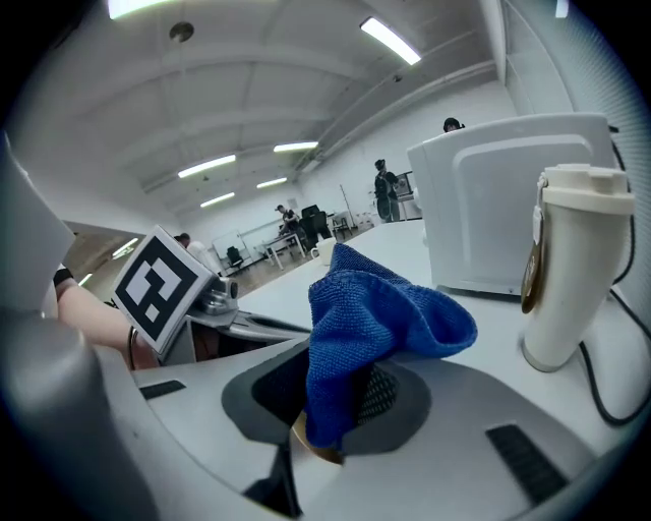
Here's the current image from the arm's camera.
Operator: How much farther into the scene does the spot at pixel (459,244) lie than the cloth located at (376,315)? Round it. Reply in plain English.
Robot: Along the depth axis, the spot at pixel (459,244) lies beyond the cloth located at (376,315) by 0.1 meters.
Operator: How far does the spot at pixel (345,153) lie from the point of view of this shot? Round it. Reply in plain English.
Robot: The distance between the lens and the spot at pixel (345,153) is 3.9 meters.
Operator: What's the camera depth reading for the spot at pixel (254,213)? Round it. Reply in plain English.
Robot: Measured from the camera, the spot at pixel (254,213) is 4.8 meters away.
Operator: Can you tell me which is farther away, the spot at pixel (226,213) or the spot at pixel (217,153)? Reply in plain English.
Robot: Of the pair the spot at pixel (226,213) and the spot at pixel (217,153), the one farther out is the spot at pixel (226,213).
